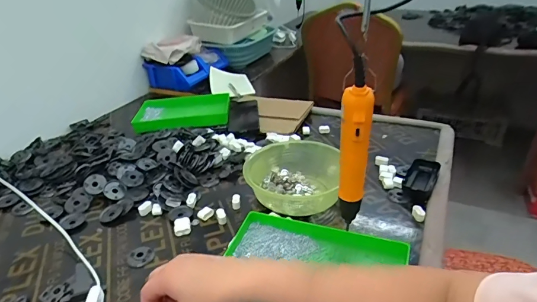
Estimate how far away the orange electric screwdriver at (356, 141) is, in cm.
45.4
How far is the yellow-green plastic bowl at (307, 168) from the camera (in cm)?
69.6
